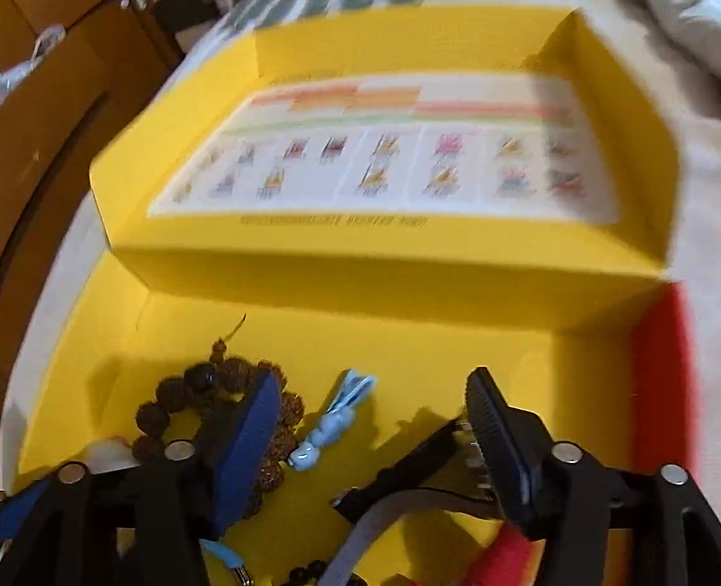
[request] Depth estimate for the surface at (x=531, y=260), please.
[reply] The estimated depth of the surface at (x=531, y=260) from the camera is 14.8 cm.
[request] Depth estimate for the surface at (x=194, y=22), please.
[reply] The estimated depth of the surface at (x=194, y=22) from the camera is 107.0 cm.
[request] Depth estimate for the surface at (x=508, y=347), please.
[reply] The estimated depth of the surface at (x=508, y=347) from the camera is 18.3 cm.
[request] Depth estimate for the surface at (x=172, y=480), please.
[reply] The estimated depth of the surface at (x=172, y=480) from the camera is 6.8 cm.
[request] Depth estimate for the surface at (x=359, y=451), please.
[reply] The estimated depth of the surface at (x=359, y=451) from the camera is 17.4 cm.
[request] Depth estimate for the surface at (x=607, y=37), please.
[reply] The estimated depth of the surface at (x=607, y=37) from the camera is 28.4 cm.
